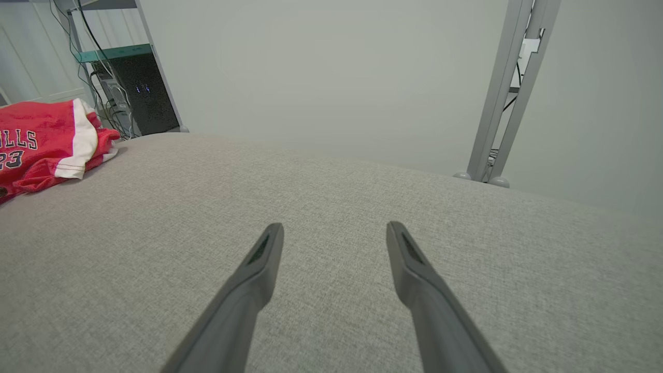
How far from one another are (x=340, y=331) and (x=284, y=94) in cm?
65.8

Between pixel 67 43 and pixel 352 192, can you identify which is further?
pixel 67 43

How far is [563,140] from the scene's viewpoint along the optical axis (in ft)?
1.438

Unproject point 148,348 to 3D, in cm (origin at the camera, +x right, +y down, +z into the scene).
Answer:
(-9.5, 7.4, 13.0)

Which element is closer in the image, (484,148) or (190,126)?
(484,148)

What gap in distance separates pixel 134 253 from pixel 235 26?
666mm

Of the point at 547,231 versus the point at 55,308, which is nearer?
the point at 55,308

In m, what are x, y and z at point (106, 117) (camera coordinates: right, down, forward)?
(-1.340, -0.539, 1.487)

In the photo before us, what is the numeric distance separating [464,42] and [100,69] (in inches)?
69.09

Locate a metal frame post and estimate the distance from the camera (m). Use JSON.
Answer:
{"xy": [498, 92], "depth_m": 0.449}

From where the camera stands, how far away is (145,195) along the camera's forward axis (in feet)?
0.867

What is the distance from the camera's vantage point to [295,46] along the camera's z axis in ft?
1.922

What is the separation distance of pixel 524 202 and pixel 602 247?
0.079m

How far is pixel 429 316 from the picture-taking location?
0.068m

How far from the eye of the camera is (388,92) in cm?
53.9

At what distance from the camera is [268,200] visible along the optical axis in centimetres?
24.2

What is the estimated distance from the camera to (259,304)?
7.8cm

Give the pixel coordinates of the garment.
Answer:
[42, 145]

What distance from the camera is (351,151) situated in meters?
0.657
